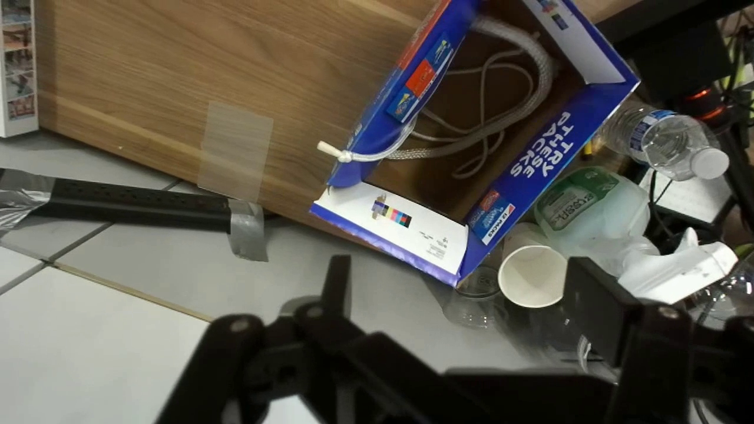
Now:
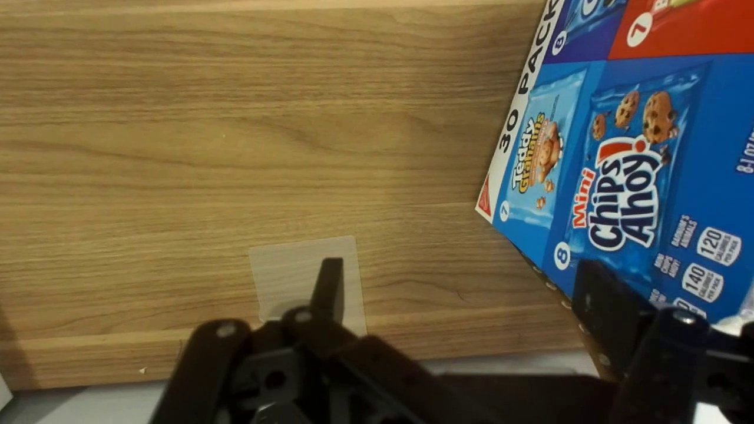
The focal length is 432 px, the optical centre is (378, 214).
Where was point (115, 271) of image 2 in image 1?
[129, 79]
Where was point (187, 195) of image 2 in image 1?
[187, 52]
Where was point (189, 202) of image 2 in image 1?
[187, 57]
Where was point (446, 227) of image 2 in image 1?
[328, 138]
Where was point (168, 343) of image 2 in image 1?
[142, 137]
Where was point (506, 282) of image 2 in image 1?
hidden
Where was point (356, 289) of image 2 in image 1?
[263, 153]
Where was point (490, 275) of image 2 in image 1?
hidden
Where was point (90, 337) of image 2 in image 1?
[98, 112]
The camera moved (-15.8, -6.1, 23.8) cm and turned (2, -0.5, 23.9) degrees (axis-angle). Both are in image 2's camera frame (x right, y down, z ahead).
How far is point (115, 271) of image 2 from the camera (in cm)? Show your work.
In image 1: (129, 79)
Lens distortion: small
Without the rotation = (129, 79) rotated by (-2, 0.5, -23.9) degrees = (106, 206)
Disparity in y = 206 - 271 = -65 px
Pixels from centre = 206 - 214 = -8 px
Depth = (focal length * move down - pixels from centre * move ahead) / disparity = (432 * (-6.1) - (-8) * 23.8) / (-65) = (-2635.2 - (-190.4)) / (-65) = -2444.8 / (-65) = 37.6 cm
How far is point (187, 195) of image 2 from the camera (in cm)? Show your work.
In image 1: (187, 52)
Lens distortion: small
Without the rotation = (187, 52) rotated by (-2, 0.5, -23.9) degrees = (148, 158)
Disparity in x = 148 - 187 = -39 px
Pixels from centre = 148 - 378 = -230 px
Depth = (focal length * move right - pixels from centre * move ahead) / disparity = (432 * (-15.8) - (-230) * 23.8) / (-39) = (-6825.6 - (-5474)) / (-39) = -1351.6 / (-39) = 34.7 cm
